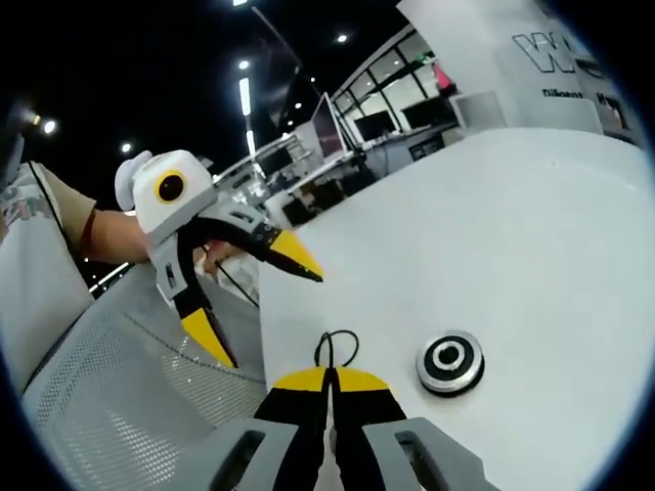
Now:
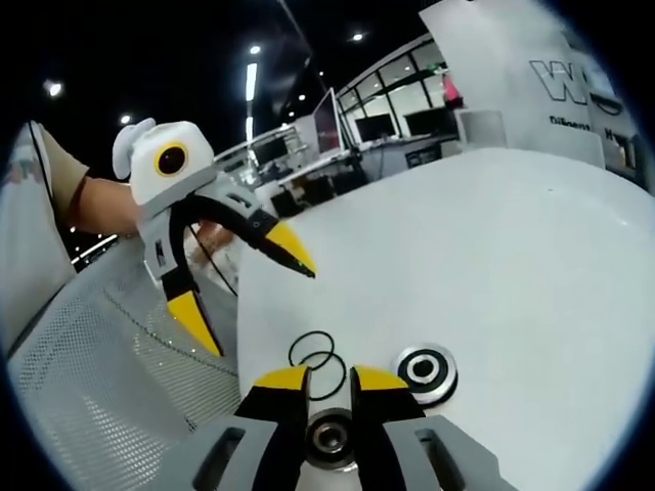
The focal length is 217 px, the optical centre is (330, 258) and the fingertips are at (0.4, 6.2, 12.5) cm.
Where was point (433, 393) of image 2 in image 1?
[459, 379]
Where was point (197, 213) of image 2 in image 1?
[203, 234]
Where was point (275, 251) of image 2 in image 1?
[282, 260]
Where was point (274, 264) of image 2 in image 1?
[283, 273]
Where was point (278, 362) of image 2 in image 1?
[304, 364]
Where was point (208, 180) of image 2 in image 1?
[209, 202]
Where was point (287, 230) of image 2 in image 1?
[292, 239]
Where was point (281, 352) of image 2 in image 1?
[307, 353]
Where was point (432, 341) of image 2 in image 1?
[455, 327]
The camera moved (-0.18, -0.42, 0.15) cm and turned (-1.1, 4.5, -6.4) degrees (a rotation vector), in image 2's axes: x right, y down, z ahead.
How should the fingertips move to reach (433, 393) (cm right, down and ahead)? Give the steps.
Same point in image 1: (459, 379)
Lens distortion: large, but it has little effect on this depth
With the camera's turn undone = (459, 379) rotated by (1.1, -4.5, 6.4) degrees = (423, 381)
Shift in y = 381 - 393 = -12 px
Pixels from centre = 381 - 258 = 123 px
Depth = (focal length * move down - pixels from centre * move ahead) / shift = (217 * (-0.42) - 123 * 0.15) / (-12) = (-91.14 - 18.45) / (-12) = -109.59 / (-12) = 9.1 cm
Right of the camera ~ 5.6 cm
Down from the camera ~ 7.2 cm
From the fingertips = (right, down, depth) - fingertips = (5.6, 7.2, 9.1) - (0.4, 6.2, 12.5) = (5.2, 1.0, -3.4) cm
Between the fingers? no
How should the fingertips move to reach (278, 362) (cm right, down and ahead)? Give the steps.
Same point in image 1: (304, 364)
Lens distortion: small
With the camera's turn undone = (304, 364) rotated by (1.1, -4.5, 6.4) degrees = (275, 356)
Shift in y = 356 - 362 = -6 px, too small to triangulate
Estimated depth ~ 17.7 cm
Right of the camera ~ -4.6 cm
Down from the camera ~ 9.4 cm
From the fingertips = (right, down, depth) - fingertips = (-4.6, 9.4, 17.7) - (0.4, 6.2, 12.5) = (-5.0, 3.2, 5.2) cm
Between the fingers? no
